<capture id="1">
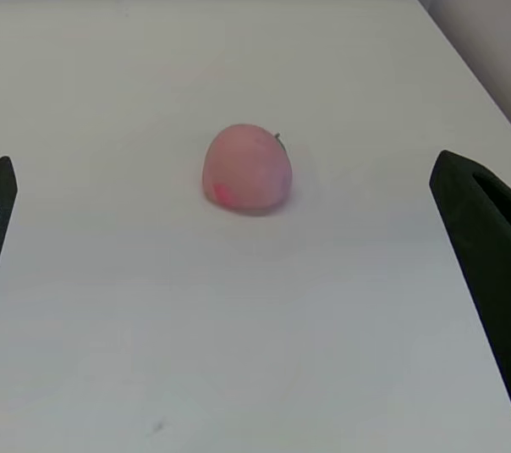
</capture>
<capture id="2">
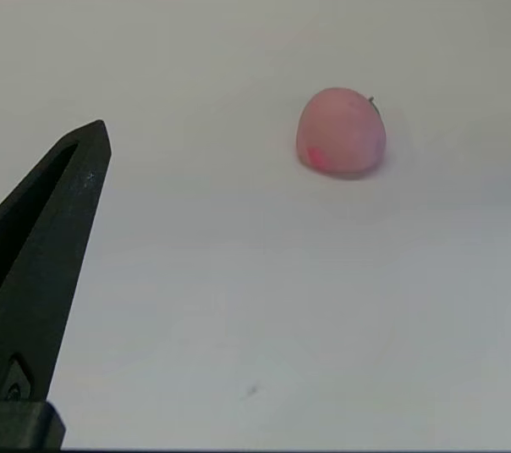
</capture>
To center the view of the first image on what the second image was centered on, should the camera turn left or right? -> left
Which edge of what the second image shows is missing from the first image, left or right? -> left
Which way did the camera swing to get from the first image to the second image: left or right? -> left
